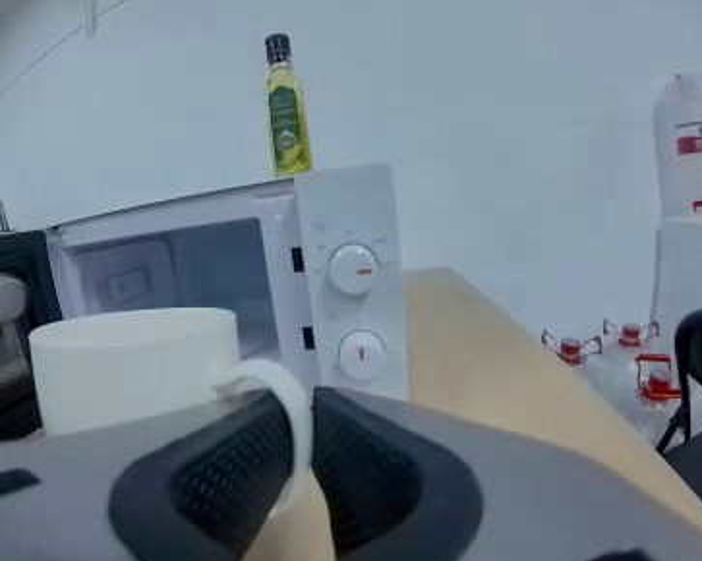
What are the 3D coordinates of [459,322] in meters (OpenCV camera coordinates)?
(0.195, 0.077, 0.527)

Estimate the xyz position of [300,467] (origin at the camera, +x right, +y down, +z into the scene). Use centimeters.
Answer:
(-1.8, 7.3, 10.6)

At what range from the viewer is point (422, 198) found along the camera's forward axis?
874 mm

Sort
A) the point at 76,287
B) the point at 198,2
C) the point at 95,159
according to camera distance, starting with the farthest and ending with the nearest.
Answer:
the point at 95,159 > the point at 198,2 > the point at 76,287

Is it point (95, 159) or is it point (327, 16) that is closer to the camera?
point (327, 16)

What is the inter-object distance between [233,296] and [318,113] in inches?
25.21

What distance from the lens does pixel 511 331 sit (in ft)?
1.52

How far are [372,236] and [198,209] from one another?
16.7 cm

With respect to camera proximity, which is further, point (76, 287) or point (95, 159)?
point (95, 159)

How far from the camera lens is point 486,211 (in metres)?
0.87

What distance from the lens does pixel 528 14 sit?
69.4 centimetres

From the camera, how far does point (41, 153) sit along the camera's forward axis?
0.90 m

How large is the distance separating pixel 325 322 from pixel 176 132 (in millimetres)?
1029

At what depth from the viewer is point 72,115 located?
33.27 inches

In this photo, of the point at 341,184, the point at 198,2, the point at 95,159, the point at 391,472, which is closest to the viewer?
the point at 391,472

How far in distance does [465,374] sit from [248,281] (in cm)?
40.2

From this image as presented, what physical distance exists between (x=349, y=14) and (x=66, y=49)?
1.42 m

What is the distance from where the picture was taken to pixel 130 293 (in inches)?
16.75

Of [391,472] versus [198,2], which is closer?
[391,472]

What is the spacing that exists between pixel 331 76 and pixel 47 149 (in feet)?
4.77

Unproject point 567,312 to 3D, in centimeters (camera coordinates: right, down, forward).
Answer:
(75.7, 12.8, 93.4)

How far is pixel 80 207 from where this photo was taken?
0.96m

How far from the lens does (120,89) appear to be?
32.10 inches
